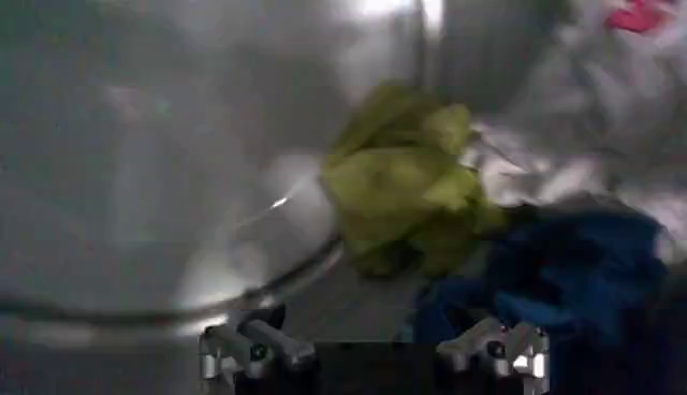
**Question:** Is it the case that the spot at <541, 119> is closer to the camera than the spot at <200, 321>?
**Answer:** Yes

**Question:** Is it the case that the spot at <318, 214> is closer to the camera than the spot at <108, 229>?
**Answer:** No

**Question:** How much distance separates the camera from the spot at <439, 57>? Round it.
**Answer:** 45 centimeters

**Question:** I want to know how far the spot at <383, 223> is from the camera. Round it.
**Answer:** 45 centimeters

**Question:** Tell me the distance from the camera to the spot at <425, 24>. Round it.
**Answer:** 44 centimeters

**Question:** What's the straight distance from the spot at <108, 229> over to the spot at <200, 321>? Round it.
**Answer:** 15 centimeters

